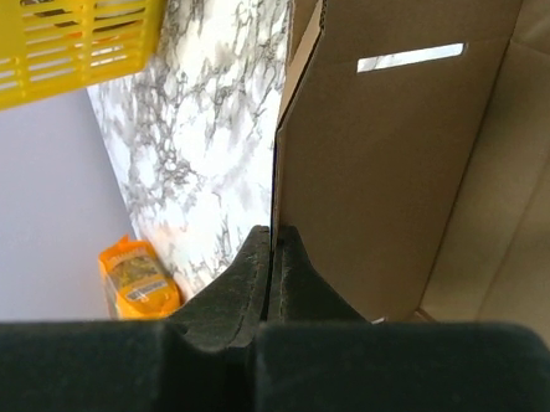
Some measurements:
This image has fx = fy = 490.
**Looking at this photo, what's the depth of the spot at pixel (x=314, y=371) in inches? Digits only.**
1.3

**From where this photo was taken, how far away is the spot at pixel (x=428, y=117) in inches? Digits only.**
6.0

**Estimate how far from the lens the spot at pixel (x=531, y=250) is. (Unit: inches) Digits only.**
6.4

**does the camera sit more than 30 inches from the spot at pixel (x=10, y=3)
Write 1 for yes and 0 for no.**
0

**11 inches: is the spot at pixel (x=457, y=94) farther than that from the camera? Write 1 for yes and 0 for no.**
0

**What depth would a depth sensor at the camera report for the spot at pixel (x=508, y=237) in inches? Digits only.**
6.7

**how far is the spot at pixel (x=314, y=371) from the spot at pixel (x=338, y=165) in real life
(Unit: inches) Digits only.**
4.6

